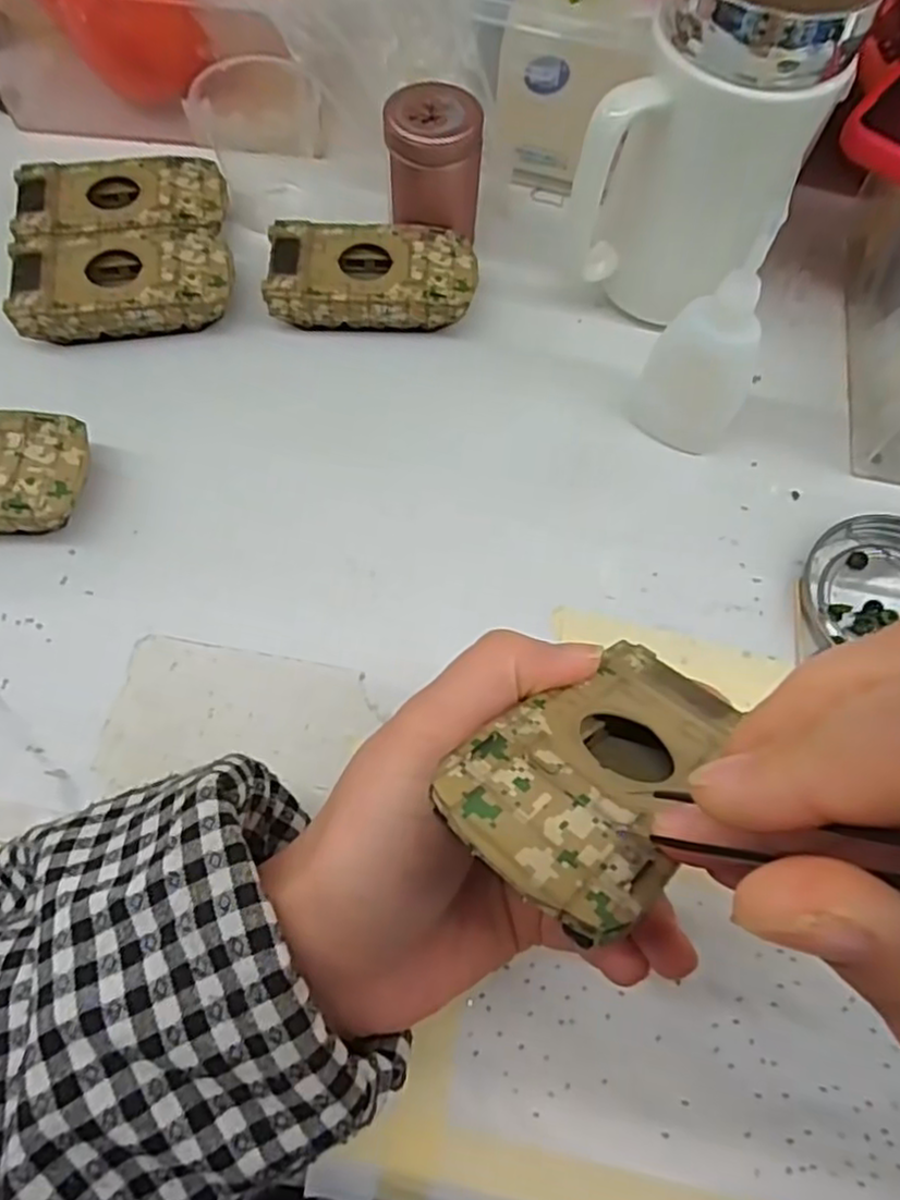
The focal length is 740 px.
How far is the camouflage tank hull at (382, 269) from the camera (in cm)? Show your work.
Opposite edges: (265, 276), (478, 283)
Real size ≈ 10.3 cm
Apparent size = √((478 − 265)² + (283 − 276)²) = 213 px
Depth = focal length × real size ÷ apparent size = 740 × 10.3 ÷ 213 = 35.8 cm
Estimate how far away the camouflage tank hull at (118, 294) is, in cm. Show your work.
Opposite edges: (7, 295), (234, 275)
Real size ≈ 10.8 cm
Apparent size = √((234 − 7)² + (295 − 275)²) = 228 px
Depth = focal length × real size ÷ apparent size = 740 × 10.8 ÷ 228 = 35.1 cm
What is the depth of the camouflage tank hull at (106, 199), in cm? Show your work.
Opposite edges: (16, 204), (228, 192)
Real size ≈ 10.5 cm
Apparent size = √((228 − 16)² + (204 − 192)²) = 212 px
Depth = focal length × real size ÷ apparent size = 740 × 10.5 ÷ 212 = 36.7 cm
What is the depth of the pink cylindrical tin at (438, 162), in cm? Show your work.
Opposite edges: (434, 82), (427, 227)
Real size ≈ 7.0 cm
Apparent size = √((434 − 427)² + (227 − 82)²) = 145 px
Depth = focal length × real size ÷ apparent size = 740 × 7.0 ÷ 145 = 35.7 cm
